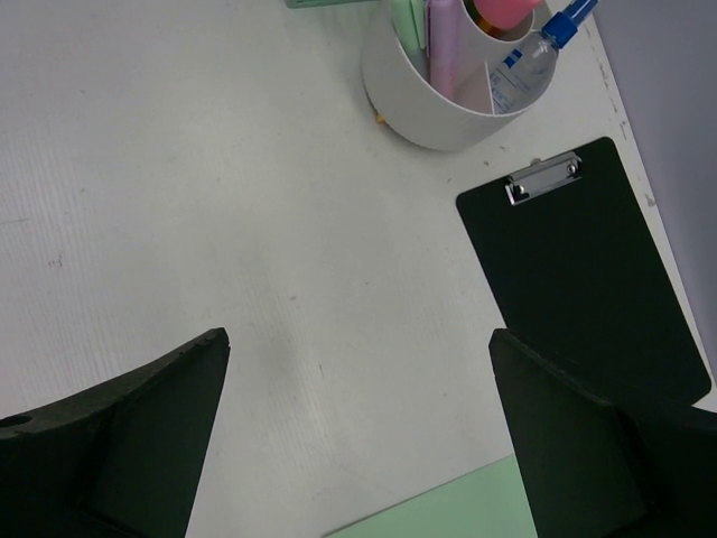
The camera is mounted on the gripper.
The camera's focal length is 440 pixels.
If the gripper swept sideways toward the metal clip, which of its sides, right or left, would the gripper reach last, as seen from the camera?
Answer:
right
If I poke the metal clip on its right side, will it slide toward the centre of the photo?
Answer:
yes
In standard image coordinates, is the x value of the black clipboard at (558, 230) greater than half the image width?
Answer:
yes
